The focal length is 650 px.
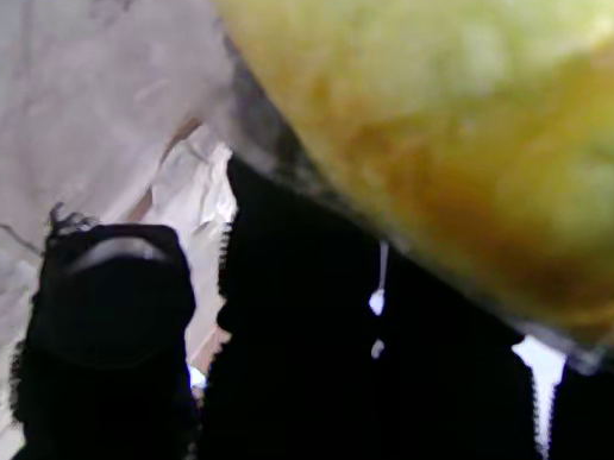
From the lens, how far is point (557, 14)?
6.7cm

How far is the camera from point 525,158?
75mm

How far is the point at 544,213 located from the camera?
77 mm

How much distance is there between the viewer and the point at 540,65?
0.070 meters

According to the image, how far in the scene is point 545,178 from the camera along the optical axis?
75 millimetres
